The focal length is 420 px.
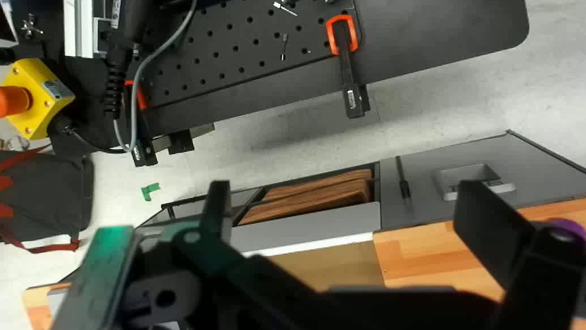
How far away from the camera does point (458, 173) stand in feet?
2.89

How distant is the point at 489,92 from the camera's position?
1136mm

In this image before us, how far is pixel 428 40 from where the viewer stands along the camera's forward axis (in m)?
0.45

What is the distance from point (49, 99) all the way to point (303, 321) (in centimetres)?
57.3

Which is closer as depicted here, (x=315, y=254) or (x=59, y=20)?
(x=59, y=20)

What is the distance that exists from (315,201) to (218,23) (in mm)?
539

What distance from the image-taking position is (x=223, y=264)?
0.10 m

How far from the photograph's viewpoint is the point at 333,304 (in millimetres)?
81

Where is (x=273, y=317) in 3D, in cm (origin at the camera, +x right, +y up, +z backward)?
(-0.4, -2.9, -8.0)

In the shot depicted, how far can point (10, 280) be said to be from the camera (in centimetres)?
181.5

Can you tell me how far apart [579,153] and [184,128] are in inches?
42.19

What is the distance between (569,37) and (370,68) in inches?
34.24

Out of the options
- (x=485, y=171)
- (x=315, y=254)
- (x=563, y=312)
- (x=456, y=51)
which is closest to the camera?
(x=563, y=312)

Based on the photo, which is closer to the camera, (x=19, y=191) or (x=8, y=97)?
(x=8, y=97)

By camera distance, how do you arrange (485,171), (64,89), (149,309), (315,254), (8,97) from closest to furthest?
(149,309) → (8,97) → (64,89) → (315,254) → (485,171)

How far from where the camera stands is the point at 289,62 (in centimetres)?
48.4

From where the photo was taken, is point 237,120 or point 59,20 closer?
point 59,20

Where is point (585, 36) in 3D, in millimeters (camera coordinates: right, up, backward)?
(722, 318, -1060)

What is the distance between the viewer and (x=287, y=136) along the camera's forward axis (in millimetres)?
1261

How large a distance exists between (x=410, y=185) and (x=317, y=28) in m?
0.52

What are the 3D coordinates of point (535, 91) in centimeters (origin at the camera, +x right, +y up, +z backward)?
(63.1, 19.2, -111.6)

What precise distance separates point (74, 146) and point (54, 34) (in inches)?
6.60

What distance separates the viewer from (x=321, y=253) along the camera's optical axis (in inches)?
30.48
